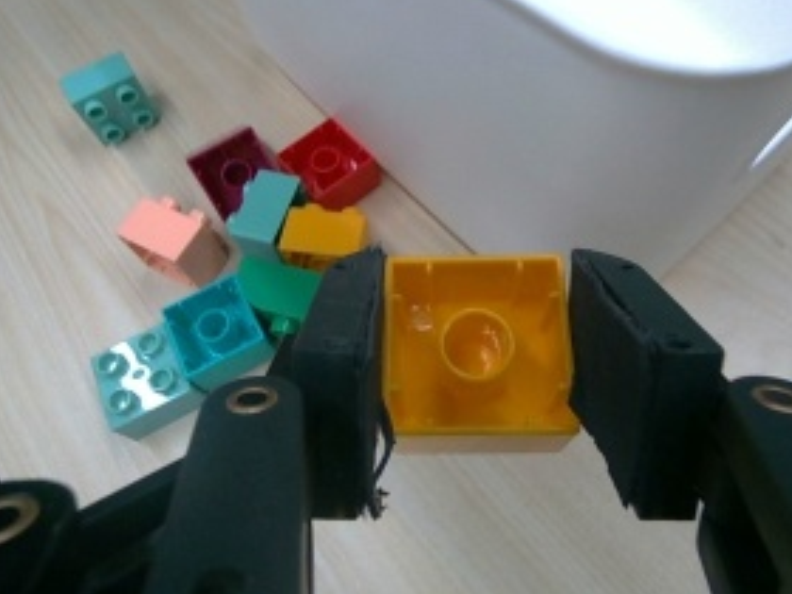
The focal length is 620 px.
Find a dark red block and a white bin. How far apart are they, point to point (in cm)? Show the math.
Dark red block: pixel (326, 156), depth ~ 27.2 cm
White bin: pixel (575, 69), depth ~ 12.7 cm
Offset across the image ~ 7.4 cm
Depth offset = 27.2 - 12.7 = 14.5 cm
Straight-line distance = sqrt(offset across the image**2 + depth offset**2) = sqrt(7.4**2 + 14.5**2) = 16.3 cm
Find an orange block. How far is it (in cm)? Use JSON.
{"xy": [168, 236], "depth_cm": 24.2}
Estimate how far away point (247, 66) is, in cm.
32.5
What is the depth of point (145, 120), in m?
0.305
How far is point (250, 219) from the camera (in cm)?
24.3
